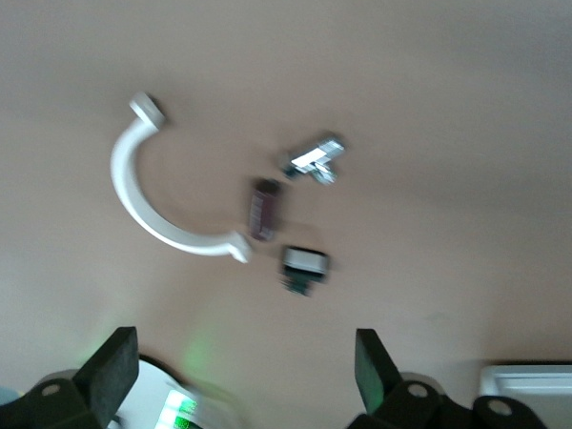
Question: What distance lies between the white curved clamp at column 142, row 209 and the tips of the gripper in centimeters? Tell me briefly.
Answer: Something like 29 cm.

